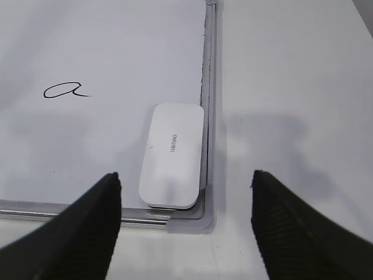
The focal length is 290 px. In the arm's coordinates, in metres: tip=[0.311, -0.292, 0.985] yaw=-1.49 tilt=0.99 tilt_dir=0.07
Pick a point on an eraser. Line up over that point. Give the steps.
Eraser: pixel (173, 154)
Going straight down, the gripper lands at: (177, 261)
Error right in the image ≈ -0.006 m
Error up in the image ≈ 0.101 m
Image right, in the arm's axes = (cos(yaw), sin(yaw)) = (cos(-1.49), sin(-1.49)) = (0.081, -0.997)
Image up, in the arm's axes = (-sin(yaw), cos(yaw)) = (0.997, 0.081)
Move = error right * image right + error up * image up = -0.006 * (0.081, -0.997) + 0.101 * (0.997, 0.081) = (0.100, 0.014) m
Target = tip + move = (0.311, -0.292) + (0.100, 0.014) = (0.411, -0.278) m
Length of the move = sqrt(0.100^2 + 0.014^2) = 0.101 m
Lined up before moving (within 0.02 m)? 0.101 >= 0.02, so no
